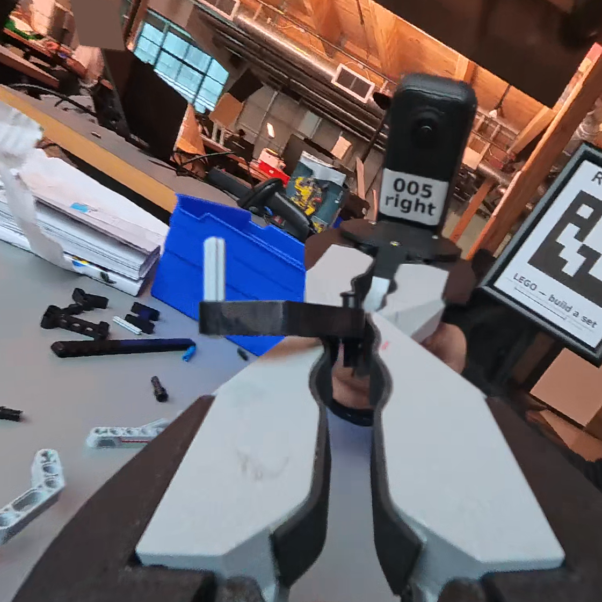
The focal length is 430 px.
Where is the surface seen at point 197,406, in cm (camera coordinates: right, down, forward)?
(-2.1, 2.4, 9.3)

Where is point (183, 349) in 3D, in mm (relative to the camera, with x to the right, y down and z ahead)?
(-95, 45, 377)

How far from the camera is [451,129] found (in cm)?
23.7

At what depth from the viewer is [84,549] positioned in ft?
0.21

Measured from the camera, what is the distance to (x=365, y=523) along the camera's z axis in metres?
0.27

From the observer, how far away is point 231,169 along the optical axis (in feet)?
12.94

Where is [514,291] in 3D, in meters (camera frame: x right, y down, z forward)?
(0.383, -0.012, 0.733)

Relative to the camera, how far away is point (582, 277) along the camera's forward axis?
696mm

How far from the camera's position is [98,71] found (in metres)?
4.14

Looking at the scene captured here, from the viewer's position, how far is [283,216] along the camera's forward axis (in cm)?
96.0

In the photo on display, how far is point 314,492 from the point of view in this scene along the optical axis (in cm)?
7.0

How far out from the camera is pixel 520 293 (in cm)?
72.9
